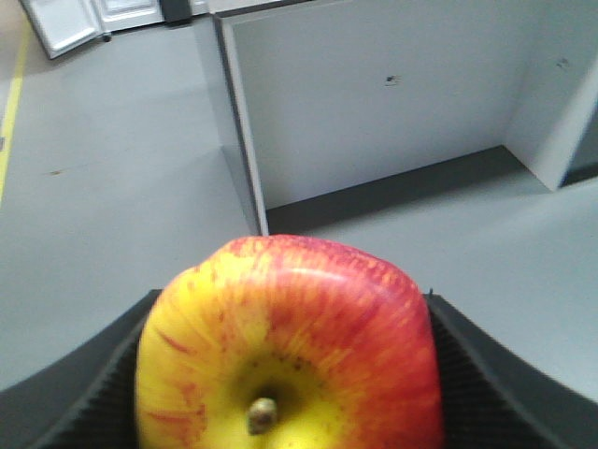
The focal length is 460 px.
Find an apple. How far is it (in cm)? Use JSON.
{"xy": [291, 341], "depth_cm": 9.3}
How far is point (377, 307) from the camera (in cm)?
9.6
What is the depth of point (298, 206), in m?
1.808
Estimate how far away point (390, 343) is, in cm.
9.5
